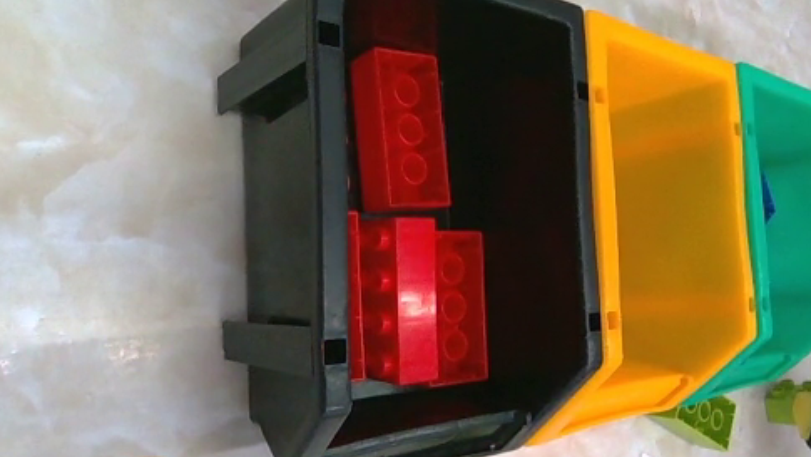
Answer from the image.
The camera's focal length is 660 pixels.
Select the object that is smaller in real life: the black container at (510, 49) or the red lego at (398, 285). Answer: The red lego.
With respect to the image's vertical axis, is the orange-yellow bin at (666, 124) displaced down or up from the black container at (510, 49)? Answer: Down.
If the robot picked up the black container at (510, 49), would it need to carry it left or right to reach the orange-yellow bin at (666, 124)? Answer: Right.
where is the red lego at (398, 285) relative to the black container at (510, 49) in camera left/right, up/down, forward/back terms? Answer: 44 millimeters to the left, 94 millimeters down, 15 millimeters back.
